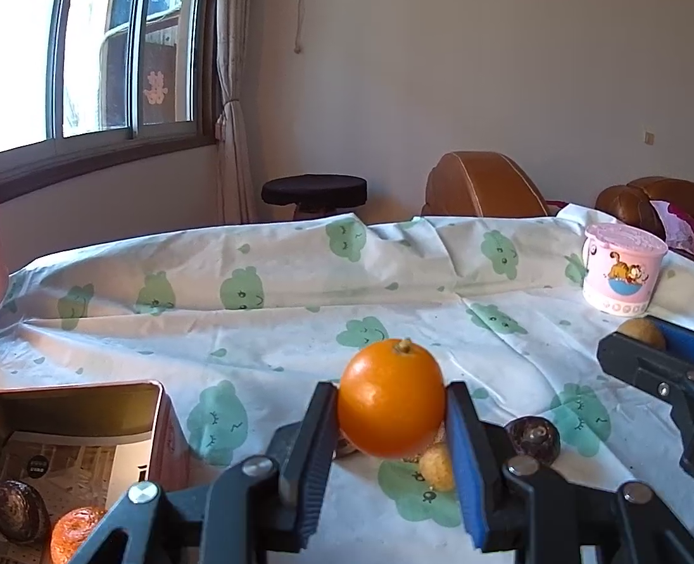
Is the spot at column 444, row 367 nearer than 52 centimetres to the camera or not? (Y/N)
Y

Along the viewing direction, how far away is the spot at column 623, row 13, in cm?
roughly 166.2 centimetres

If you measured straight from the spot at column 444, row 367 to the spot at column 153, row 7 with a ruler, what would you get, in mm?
roughly 2198 millimetres

